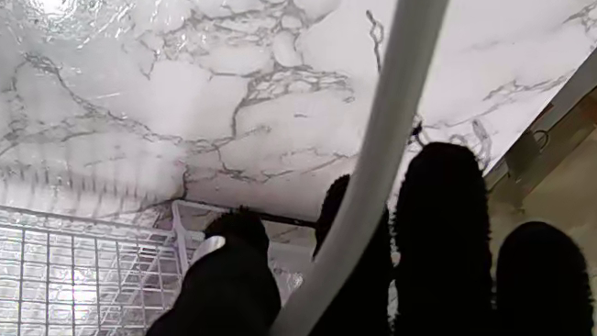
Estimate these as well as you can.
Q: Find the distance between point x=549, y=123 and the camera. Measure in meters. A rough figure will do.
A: 0.64m.
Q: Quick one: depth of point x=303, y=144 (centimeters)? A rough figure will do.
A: 35cm.
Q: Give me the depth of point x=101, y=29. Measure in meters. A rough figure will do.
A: 0.26m.
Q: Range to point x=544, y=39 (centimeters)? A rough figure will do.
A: 33cm.
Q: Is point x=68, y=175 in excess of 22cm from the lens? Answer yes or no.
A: Yes.
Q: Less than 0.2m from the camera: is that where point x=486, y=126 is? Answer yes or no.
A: No.
